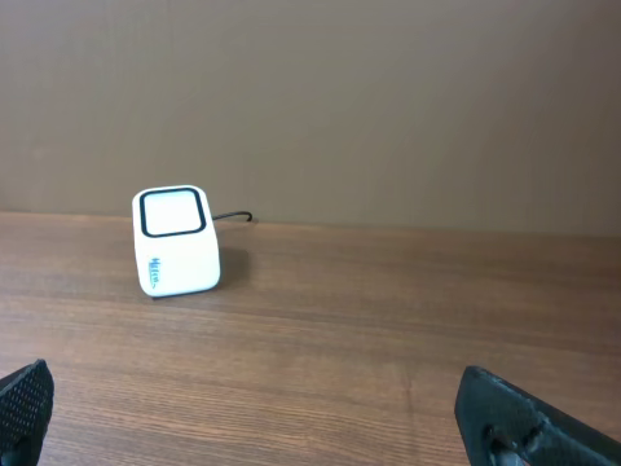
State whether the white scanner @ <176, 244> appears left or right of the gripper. Left, as far as I can tell.
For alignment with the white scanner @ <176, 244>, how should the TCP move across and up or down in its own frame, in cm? Shift 8.8 centimeters left and 13.3 centimeters down.
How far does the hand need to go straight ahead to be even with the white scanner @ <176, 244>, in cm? The white scanner @ <176, 244> is 34.3 centimeters ahead.
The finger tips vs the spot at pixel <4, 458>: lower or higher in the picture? The finger tips are higher in the picture.
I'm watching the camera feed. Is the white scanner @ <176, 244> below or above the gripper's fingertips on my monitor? In the shot, the white scanner @ <176, 244> is above the gripper's fingertips.
